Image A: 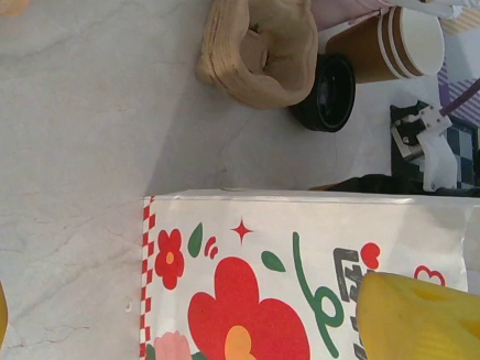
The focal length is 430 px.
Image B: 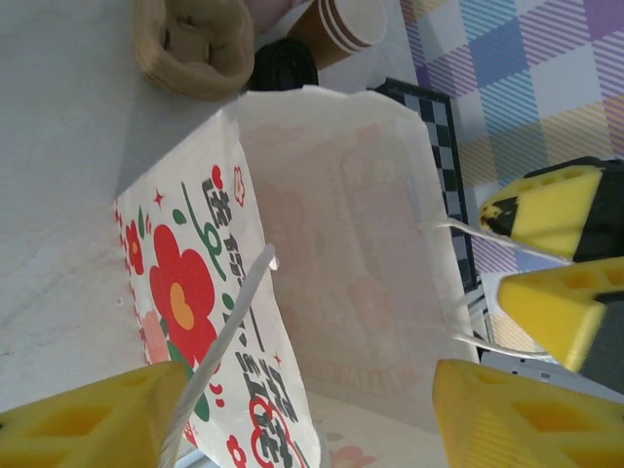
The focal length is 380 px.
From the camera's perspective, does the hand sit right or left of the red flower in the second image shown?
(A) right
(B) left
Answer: A
